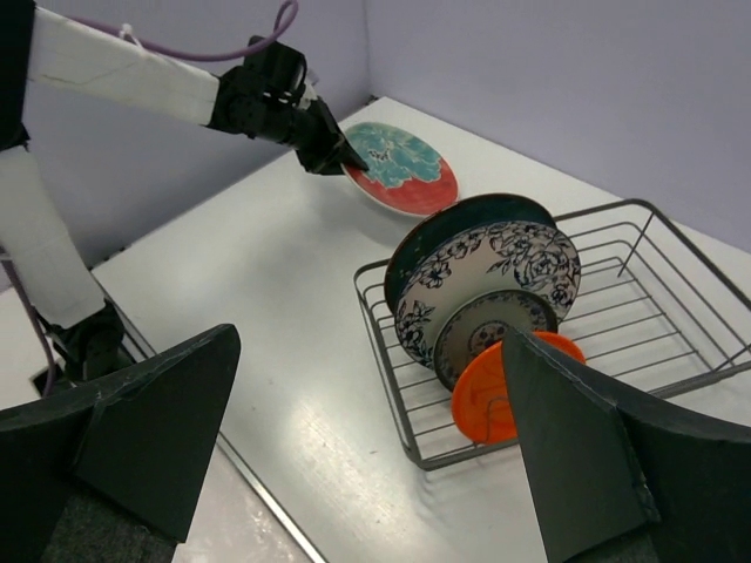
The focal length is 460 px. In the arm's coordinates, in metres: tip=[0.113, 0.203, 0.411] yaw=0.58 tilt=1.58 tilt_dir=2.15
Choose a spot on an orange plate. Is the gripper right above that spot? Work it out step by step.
Orange plate: at (481, 395)
Going straight down, the gripper lands at: (414, 559)
Error right in the image: about 0.075 m
Error up in the image: about 0.131 m
Image right, in the arm's axes = (cos(yaw), sin(yaw)) = (cos(0.58), sin(0.58)) = (0.836, 0.548)
Image up, in the arm's axes = (-sin(yaw), cos(yaw)) = (-0.548, 0.836)
Move = error right * image right + error up * image up = 0.075 * (0.836, 0.548) + 0.131 * (-0.548, 0.836) = (-0.009, 0.151) m
New position = tip + move = (0.113, 0.203) + (-0.009, 0.151) = (0.104, 0.354) m
Distance to move = sqrt((-0.009)^2 + 0.151^2) = 0.151 m
Lined up (within 0.02 m)? 0.151 >= 0.02, so no
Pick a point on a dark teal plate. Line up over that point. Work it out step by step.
Dark teal plate: at (491, 208)
Going straight down, the gripper lands at: (414, 559)
Error right in the image: about 0.094 m
Error up in the image: about 0.275 m
Image right, in the arm's axes = (cos(yaw), sin(yaw)) = (cos(0.58), sin(0.58)) = (0.836, 0.548)
Image up, in the arm's axes = (-sin(yaw), cos(yaw)) = (-0.548, 0.836)
Move = error right * image right + error up * image up = 0.094 * (0.836, 0.548) + 0.275 * (-0.548, 0.836) = (-0.072, 0.281) m
New position = tip + move = (0.113, 0.203) + (-0.072, 0.281) = (0.041, 0.484) m
Distance to move = sqrt((-0.072)^2 + 0.281^2) = 0.290 m
Lined up already (within 0.02 m)? 0.290 >= 0.02, so no
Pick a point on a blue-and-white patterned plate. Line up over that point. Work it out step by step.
Blue-and-white patterned plate: at (512, 255)
Going straight down, the gripper lands at: (414, 559)
Error right in the image: about 0.119 m
Error up in the image: about 0.256 m
Image right, in the arm's axes = (cos(yaw), sin(yaw)) = (cos(0.58), sin(0.58)) = (0.836, 0.548)
Image up, in the arm's axes = (-sin(yaw), cos(yaw)) = (-0.548, 0.836)
Move = error right * image right + error up * image up = 0.119 * (0.836, 0.548) + 0.256 * (-0.548, 0.836) = (-0.041, 0.279) m
New position = tip + move = (0.113, 0.203) + (-0.041, 0.279) = (0.072, 0.482) m
Distance to move = sqrt((-0.041)^2 + 0.279^2) = 0.282 m
Lined up already (within 0.02 m)? 0.282 >= 0.02, so no
